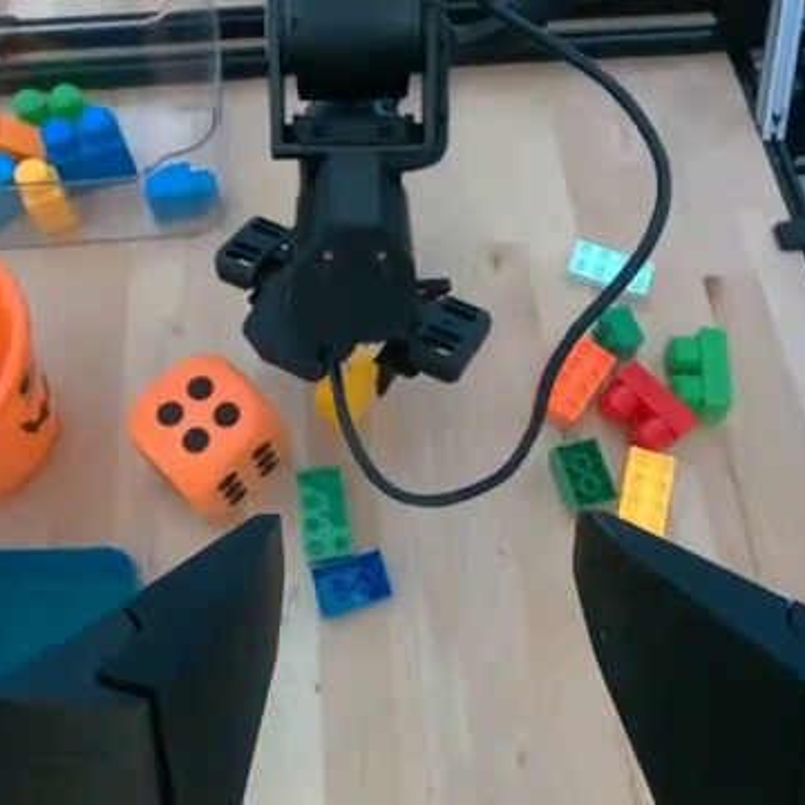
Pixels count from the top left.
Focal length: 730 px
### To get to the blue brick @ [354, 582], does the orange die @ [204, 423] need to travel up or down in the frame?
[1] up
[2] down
[2] down

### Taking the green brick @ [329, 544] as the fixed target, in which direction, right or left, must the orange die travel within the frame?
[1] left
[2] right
[2] right

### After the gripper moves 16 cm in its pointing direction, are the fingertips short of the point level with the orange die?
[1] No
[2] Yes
[2] Yes

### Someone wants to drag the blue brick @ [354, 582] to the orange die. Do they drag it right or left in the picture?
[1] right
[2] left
[2] left

